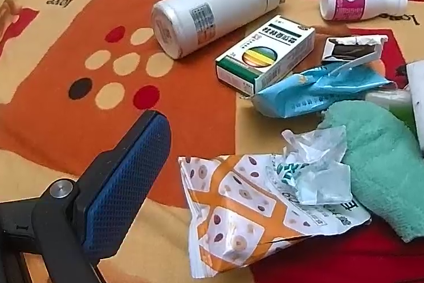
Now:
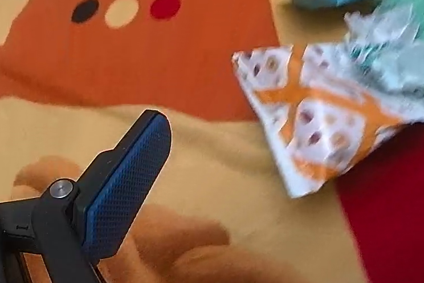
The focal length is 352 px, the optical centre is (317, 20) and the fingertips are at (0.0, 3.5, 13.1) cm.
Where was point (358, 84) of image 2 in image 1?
[281, 195]
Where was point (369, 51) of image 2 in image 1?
[288, 170]
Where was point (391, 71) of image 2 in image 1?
[309, 188]
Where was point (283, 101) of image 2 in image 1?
[205, 203]
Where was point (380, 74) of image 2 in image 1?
[296, 190]
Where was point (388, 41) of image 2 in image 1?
[309, 162]
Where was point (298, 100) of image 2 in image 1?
[215, 205]
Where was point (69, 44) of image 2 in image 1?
[63, 117]
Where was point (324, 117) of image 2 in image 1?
[230, 222]
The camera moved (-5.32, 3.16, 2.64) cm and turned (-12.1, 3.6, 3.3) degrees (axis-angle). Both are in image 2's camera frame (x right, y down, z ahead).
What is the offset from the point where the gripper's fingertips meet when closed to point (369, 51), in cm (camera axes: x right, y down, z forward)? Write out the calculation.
Match in image 1: (288, 170)
Lens distortion: large, but it has little effect on this depth
With the camera's turn undone = (288, 170) rotated by (12.1, -3.6, -3.3) degrees = (274, 91)
Shift in x = 274 − 369 = -95 px
Pixels from centre = 274 − 317 = -43 px
Depth = (focal length × move right − pixels from centre × move ahead) ÷ shift = (352 × (-5.32) − (-43) × 2.64) ÷ (-95) = (-1872.64 − (-113.52)) ÷ (-95) = -1759.12 ÷ (-95) = 18.5 cm
Right of the camera = (x − centre x) × depth ÷ focal length = (369 − 317) × 18.5 ÷ 352 = 2.7 cm
Down from the camera = (y − centre y) × depth ÷ focal length = (51 − 20) × 18.5 ÷ 352 = 1.6 cm
Offset = (right, down, depth) − fingertips = (2.7, 1.6, 18.5) − (0.0, 3.5, 13.1) = (2.7, -1.9, 5.4) cm
Between the fingers? no
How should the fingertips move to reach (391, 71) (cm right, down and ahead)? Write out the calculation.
Match in image 1: (309, 188)
Lens distortion: large, but it has little effect on this depth
With the camera's turn undone = (309, 188) rotated by (12.1, -3.6, -3.3) degrees = (295, 105)
Shift in x = 295 − 391 = -96 px
Pixels from centre = 295 − 317 = -22 px
Depth = (focal length × move right − pixels from centre × move ahead) ÷ shift = (352 × (-5.32) − (-22) × 2.64) ÷ (-96) = (-1872.64 − (-58.08)) ÷ (-96) = -1814.56 ÷ (-96) = 18.9 cm
Right of the camera = (x − centre x) × depth ÷ focal length = (391 − 317) × 18.9 ÷ 352 = 4.0 cm
Down from the camera = (y − centre y) × depth ÷ focal length = (71 − 20) × 18.9 ÷ 352 = 2.7 cm
Offset = (right, down, depth) − fingertips = (4.0, 2.7, 18.9) − (0.0, 3.5, 13.1) = (4.0, -0.8, 5.8) cm
Between the fingers? no
